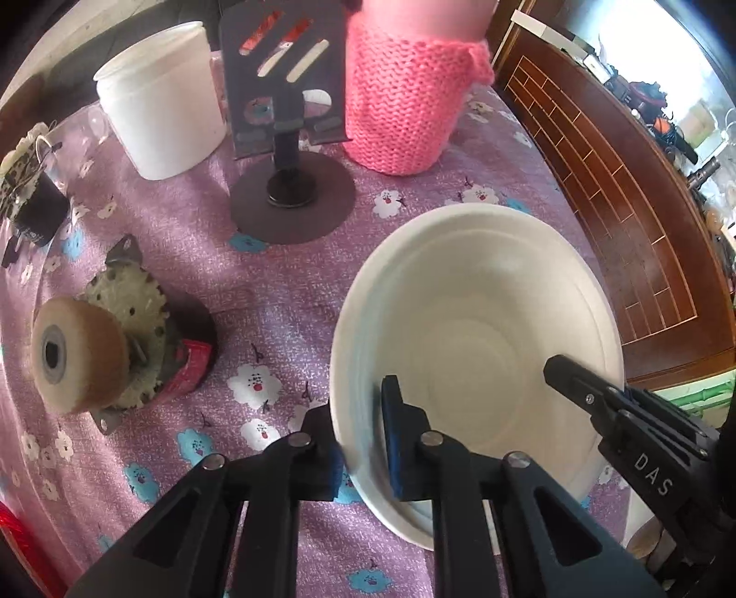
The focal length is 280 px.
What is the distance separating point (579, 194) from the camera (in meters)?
0.56

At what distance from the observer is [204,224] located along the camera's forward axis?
0.15 m

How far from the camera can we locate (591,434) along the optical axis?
10.1cm

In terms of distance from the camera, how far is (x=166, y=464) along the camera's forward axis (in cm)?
10.5

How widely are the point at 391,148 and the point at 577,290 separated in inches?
5.36

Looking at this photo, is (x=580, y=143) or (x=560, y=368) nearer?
(x=560, y=368)

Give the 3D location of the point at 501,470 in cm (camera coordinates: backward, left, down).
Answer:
(-6.5, -3.9, 4.6)

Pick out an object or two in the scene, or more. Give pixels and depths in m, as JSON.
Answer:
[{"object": "white bowl", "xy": [478, 331], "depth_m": 0.147}, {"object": "dark phone stand", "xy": [289, 134], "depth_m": 0.118}, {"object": "white jar", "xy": [161, 123], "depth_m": 0.114}, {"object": "pink knit-sleeved flask", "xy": [409, 92], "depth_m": 0.112}]

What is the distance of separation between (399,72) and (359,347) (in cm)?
13.0

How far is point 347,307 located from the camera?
91 millimetres

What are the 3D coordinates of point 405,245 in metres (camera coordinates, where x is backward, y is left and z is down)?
(-0.101, -0.015, -0.024)

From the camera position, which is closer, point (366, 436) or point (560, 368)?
point (366, 436)

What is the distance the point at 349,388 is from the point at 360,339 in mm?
17

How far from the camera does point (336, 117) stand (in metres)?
0.12

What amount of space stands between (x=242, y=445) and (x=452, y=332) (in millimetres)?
122

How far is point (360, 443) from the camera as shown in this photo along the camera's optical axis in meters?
0.08

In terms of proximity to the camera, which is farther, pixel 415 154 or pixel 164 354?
pixel 415 154

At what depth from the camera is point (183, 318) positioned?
9.5cm
